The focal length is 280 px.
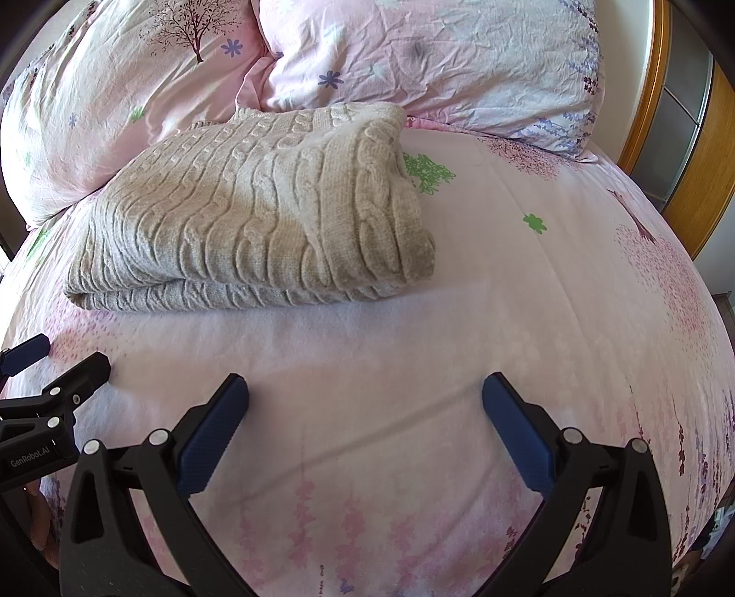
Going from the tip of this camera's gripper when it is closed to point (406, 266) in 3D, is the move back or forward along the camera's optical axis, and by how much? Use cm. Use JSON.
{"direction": "back", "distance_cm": 2.9}

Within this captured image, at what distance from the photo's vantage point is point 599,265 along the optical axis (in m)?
0.163

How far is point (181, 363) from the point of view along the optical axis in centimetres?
11.7

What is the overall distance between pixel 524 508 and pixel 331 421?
94mm

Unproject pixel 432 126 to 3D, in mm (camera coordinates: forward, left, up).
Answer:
(272, -73, 202)

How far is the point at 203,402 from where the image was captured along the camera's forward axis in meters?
0.107

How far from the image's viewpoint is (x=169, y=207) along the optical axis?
10.4 centimetres

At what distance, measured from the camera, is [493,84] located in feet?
0.670

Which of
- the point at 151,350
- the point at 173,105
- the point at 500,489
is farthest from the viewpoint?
the point at 173,105

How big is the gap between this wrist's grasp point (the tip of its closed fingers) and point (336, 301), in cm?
4.1

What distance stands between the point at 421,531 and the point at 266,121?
0.248 m

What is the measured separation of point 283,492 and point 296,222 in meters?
0.106

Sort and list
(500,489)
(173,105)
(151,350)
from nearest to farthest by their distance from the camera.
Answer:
1. (500,489)
2. (151,350)
3. (173,105)

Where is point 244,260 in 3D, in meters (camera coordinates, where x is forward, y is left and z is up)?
(0.099, 0.047, 0.016)

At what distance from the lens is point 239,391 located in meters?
0.101

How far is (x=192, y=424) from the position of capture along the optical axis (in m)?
0.071

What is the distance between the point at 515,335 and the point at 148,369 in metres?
0.194

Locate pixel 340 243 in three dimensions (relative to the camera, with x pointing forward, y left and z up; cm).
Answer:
(9.3, 0.9, 2.0)

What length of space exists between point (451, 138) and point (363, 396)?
0.281 meters

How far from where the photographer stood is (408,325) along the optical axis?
0.433 feet

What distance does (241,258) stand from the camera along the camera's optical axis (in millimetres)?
99

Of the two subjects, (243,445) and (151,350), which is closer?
(243,445)

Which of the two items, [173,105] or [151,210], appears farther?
[173,105]

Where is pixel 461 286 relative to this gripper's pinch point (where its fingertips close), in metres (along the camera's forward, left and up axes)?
(0.017, -0.049, 0.045)

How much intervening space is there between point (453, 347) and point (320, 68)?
0.875 ft

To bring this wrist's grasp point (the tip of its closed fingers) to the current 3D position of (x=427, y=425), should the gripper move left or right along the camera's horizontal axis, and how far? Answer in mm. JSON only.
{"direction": "right", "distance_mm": 23}
